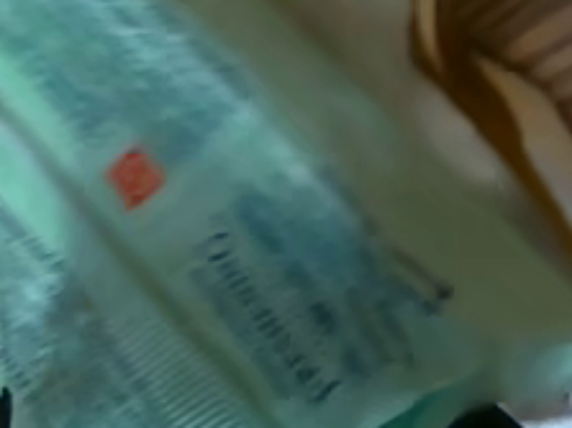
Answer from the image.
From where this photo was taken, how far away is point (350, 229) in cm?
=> 8.8 centimetres.
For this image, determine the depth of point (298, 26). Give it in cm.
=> 9.2 centimetres.
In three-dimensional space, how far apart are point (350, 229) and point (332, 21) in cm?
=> 2.4 centimetres.
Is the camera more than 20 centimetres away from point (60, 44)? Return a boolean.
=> False
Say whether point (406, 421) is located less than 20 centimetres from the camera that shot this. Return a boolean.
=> True
